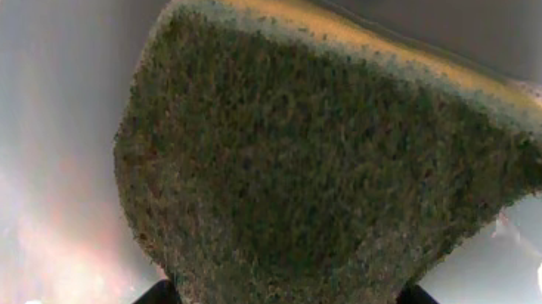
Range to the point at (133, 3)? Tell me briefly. 3.4 in from the camera.
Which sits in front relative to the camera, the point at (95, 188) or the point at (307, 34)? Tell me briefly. Closer: the point at (307, 34)
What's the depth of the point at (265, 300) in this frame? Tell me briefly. That's 3.2 in.
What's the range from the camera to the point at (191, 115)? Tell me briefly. I'd estimate 3.0 in.
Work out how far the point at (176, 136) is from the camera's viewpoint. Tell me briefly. Approximately 3.1 in.
